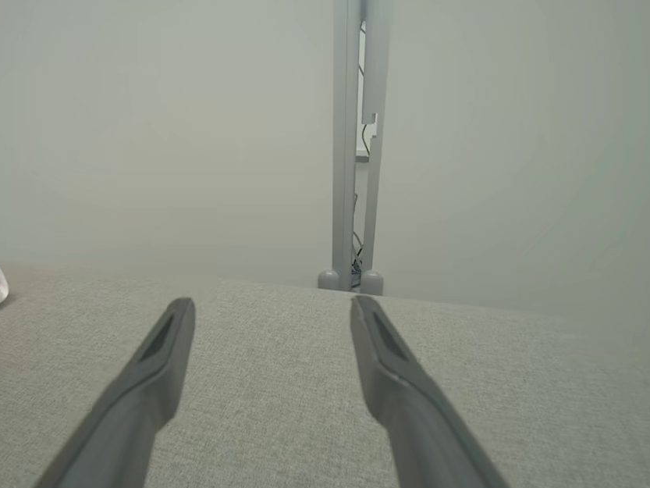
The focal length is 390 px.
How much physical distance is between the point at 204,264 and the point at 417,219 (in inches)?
15.85

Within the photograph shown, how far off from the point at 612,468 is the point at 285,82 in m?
0.57

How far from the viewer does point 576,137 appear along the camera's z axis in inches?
22.54

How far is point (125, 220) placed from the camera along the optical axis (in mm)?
731

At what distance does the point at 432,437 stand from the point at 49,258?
984mm

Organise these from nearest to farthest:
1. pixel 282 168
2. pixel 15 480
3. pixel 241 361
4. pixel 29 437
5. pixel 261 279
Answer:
pixel 15 480 < pixel 29 437 < pixel 241 361 < pixel 282 168 < pixel 261 279

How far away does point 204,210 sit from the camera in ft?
2.28

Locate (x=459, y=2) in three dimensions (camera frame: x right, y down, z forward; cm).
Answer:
(17.0, -31.0, 54.3)

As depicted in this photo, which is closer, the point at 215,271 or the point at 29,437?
the point at 29,437

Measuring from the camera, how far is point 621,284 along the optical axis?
630 mm

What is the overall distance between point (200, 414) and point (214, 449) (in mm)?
27

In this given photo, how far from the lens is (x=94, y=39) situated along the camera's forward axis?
614 millimetres

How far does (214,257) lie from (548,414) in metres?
0.60

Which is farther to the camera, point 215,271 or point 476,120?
point 215,271

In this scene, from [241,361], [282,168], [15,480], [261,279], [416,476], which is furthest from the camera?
[261,279]

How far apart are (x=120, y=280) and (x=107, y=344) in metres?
0.14

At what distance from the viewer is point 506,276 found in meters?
0.66

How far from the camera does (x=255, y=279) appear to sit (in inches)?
28.71

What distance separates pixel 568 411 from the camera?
241 millimetres

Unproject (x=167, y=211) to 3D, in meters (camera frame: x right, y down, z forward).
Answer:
(-0.300, -0.064, 0.707)

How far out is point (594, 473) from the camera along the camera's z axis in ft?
0.65

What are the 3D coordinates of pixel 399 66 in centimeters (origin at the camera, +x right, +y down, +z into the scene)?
(10.2, -24.8, 58.0)
